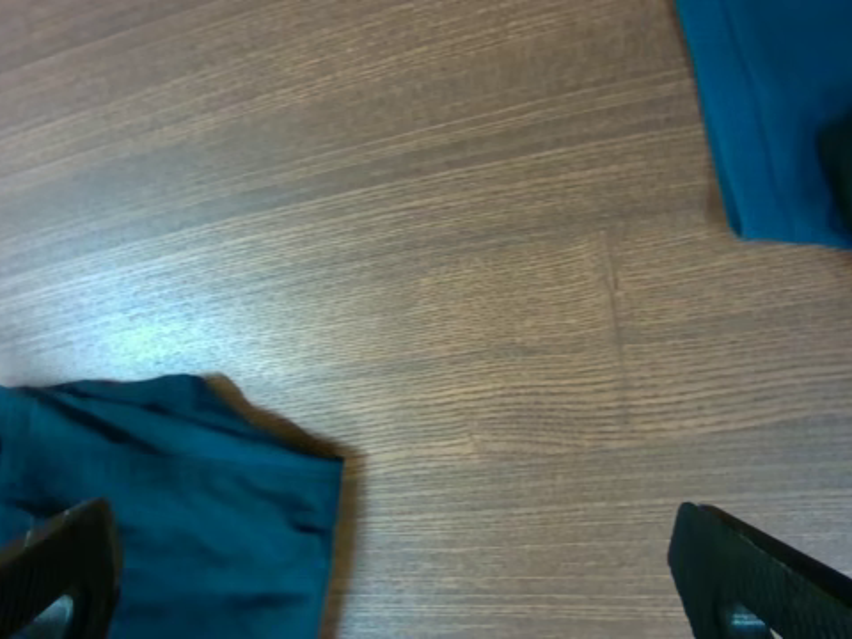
<question>Should the end effector go left or right so it's aligned with the royal blue cloth at pixel (797, 59)?
a) right
b) left</question>
<answer>a)</answer>
<question>Is the navy fabric at pixel (222, 497) inside 0.5 metres of the manipulator's finger tips?
a) Yes
b) No</question>
<answer>a)</answer>
<question>Please tell me the depth of the royal blue cloth at pixel (797, 59) as seen from the camera.
a) 0.15 metres
b) 0.78 metres
c) 0.45 metres
d) 0.26 metres</question>
<answer>d)</answer>
